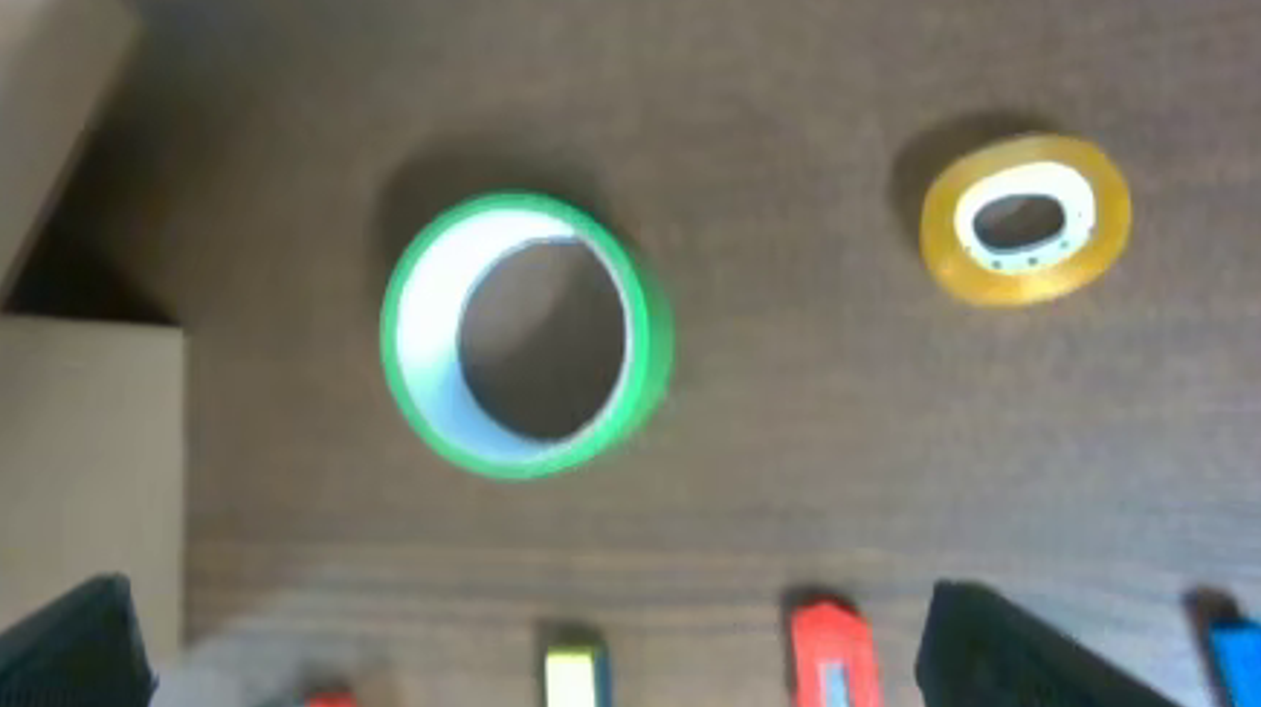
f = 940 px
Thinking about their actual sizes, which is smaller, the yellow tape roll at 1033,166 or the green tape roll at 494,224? yellow tape roll
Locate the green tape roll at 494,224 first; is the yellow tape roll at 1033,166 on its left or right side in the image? right
